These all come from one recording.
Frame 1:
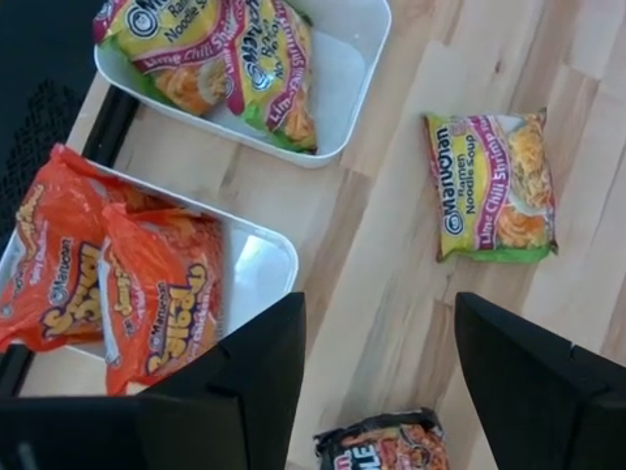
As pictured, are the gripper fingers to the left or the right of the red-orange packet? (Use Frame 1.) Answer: right
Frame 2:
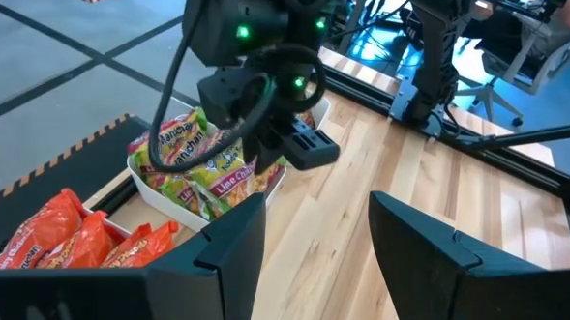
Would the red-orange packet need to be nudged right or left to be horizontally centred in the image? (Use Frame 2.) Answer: right
